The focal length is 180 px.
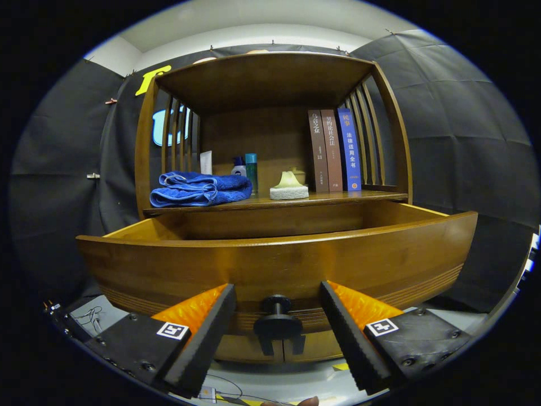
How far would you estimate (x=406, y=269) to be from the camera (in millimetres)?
129

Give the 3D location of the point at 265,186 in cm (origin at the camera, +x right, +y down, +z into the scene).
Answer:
(-1.7, -6.4, 63.7)

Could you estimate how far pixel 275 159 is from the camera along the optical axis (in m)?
0.62

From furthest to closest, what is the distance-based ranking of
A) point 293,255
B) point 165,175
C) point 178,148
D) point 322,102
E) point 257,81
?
point 322,102
point 178,148
point 257,81
point 165,175
point 293,255

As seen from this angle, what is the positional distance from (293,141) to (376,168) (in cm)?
31.0

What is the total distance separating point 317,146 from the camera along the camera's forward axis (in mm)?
464

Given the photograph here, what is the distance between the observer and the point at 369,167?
17.56 inches

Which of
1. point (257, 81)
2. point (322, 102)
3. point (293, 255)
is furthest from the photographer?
point (322, 102)

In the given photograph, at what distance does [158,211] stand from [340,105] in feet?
2.27

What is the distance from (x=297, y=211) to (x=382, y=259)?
322 millimetres

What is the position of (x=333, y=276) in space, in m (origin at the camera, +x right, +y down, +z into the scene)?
(0.050, 0.067, 0.130)

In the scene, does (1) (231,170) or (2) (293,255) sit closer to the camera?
(2) (293,255)

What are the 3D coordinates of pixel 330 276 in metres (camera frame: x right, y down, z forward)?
(0.047, 0.066, 0.130)

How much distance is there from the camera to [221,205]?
309 millimetres

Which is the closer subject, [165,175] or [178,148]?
[165,175]

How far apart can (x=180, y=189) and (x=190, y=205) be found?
0.167ft

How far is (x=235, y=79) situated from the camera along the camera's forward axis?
15.07 inches

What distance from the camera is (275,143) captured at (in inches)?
24.30

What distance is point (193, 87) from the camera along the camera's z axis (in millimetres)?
384

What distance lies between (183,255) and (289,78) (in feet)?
1.74

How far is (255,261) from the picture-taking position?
0.424ft

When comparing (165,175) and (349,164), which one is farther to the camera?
(349,164)

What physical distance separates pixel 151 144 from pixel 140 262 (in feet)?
3.44
